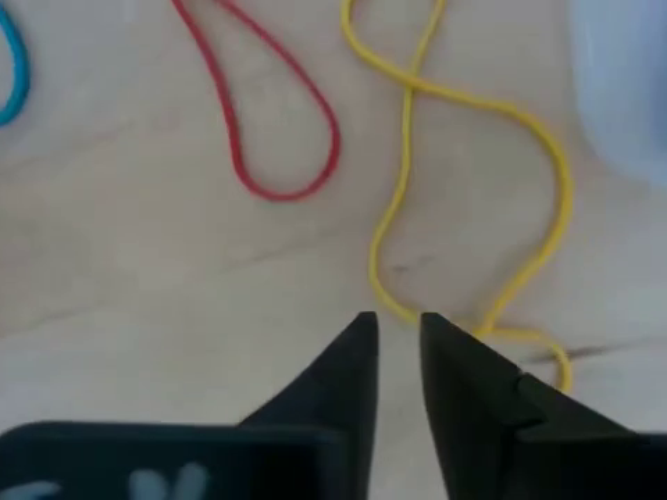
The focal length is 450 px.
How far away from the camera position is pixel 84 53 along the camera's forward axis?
0.127 metres

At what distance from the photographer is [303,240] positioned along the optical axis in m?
0.130

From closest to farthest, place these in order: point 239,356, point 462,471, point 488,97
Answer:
point 462,471, point 488,97, point 239,356

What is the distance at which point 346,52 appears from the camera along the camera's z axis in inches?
4.72

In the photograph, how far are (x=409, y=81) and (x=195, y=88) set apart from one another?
0.193 feet

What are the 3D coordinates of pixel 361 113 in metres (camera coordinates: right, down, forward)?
(0.008, -0.037, 0.122)

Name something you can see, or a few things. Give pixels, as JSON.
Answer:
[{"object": "yellow band", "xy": [564, 189]}]

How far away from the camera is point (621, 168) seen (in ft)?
0.387

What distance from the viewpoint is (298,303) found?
13.4 cm

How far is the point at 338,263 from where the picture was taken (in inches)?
5.13

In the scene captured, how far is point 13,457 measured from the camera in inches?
1.44

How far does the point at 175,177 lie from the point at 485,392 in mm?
103

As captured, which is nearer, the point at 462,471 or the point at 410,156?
the point at 462,471

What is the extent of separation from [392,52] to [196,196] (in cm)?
6.7

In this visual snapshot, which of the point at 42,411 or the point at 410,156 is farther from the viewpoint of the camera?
the point at 42,411

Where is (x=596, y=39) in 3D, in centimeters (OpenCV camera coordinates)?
(6.7, -5.4, 11.3)

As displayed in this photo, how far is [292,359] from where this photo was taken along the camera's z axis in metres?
0.137

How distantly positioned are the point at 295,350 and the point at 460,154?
0.074m
